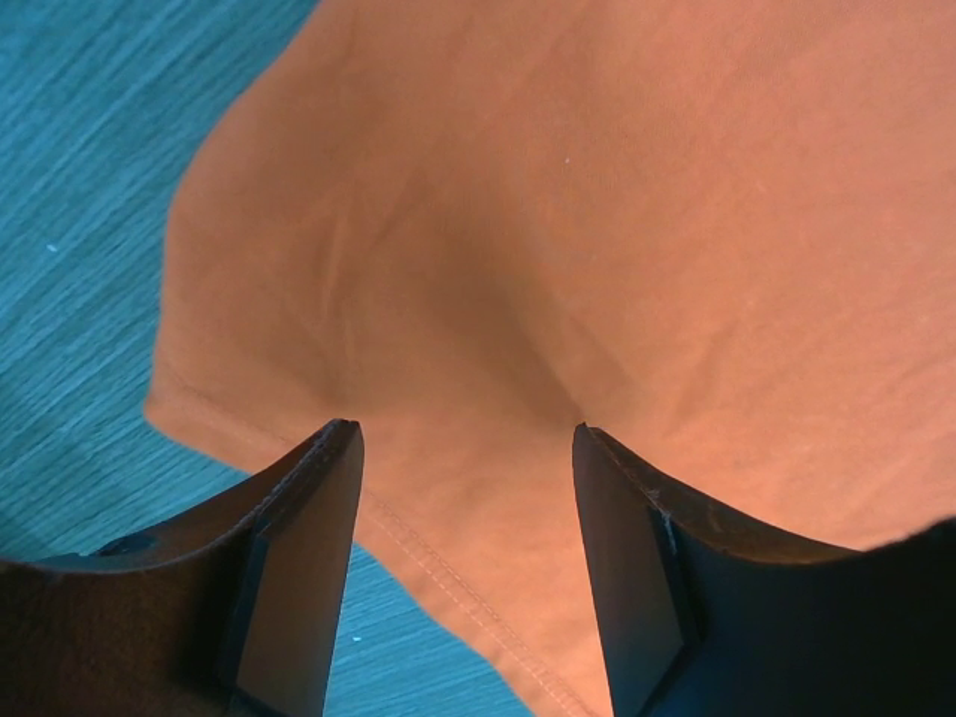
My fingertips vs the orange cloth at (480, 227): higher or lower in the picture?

lower

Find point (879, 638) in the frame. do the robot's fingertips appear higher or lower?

higher

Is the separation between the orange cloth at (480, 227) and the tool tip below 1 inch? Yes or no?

no

